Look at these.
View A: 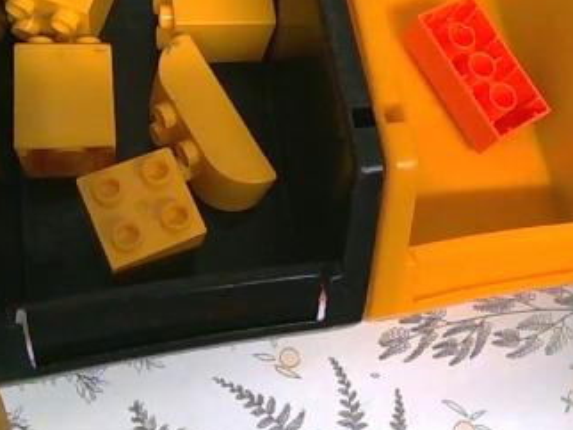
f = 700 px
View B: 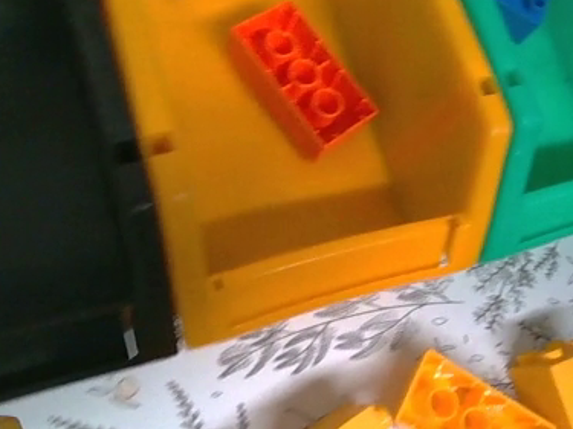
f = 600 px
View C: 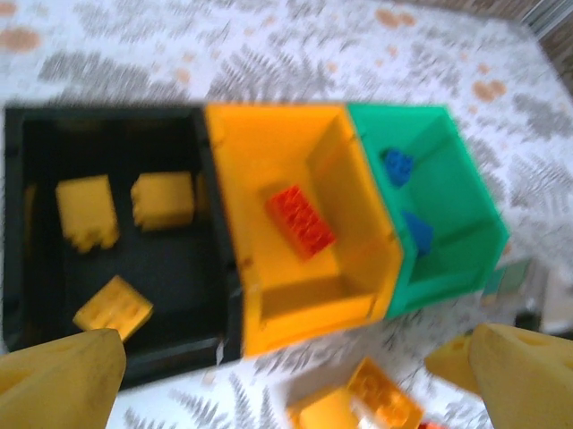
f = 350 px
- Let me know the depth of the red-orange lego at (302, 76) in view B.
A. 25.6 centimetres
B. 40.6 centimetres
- A. 25.6 centimetres
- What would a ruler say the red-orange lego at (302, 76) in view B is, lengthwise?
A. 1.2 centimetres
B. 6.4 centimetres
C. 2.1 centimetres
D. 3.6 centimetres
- B. 6.4 centimetres
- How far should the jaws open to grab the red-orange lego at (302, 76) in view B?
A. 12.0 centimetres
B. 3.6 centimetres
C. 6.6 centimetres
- B. 3.6 centimetres
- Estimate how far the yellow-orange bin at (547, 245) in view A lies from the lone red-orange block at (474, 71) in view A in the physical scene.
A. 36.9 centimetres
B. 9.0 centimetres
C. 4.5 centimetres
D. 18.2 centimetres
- B. 9.0 centimetres
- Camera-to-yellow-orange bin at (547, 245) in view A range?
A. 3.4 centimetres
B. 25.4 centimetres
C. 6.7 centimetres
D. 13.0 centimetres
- B. 25.4 centimetres
